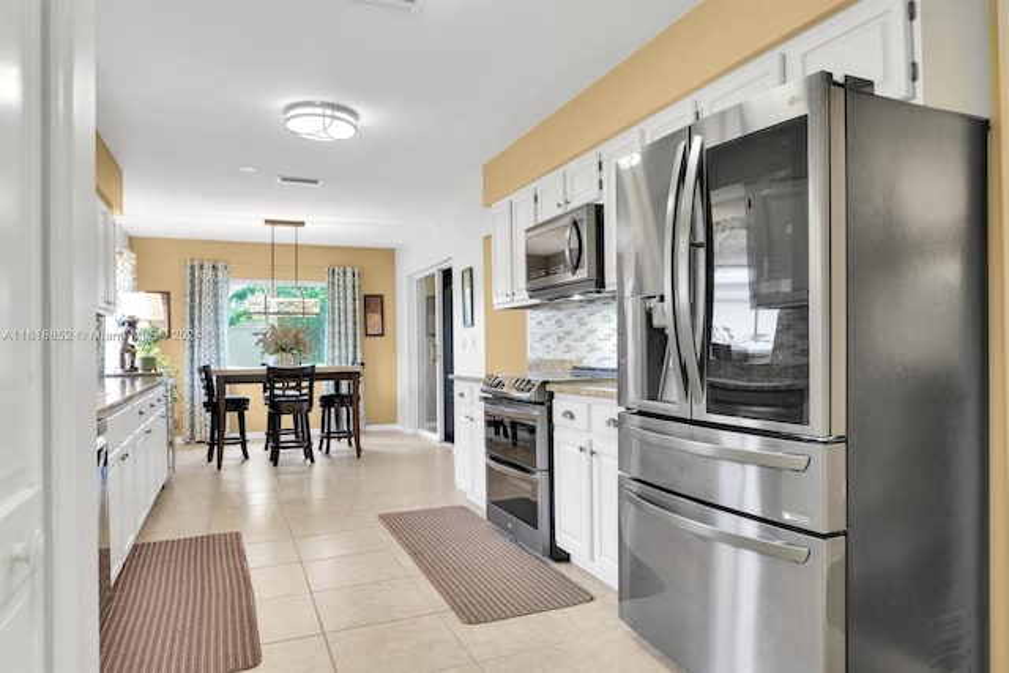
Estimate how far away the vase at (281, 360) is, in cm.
749.2
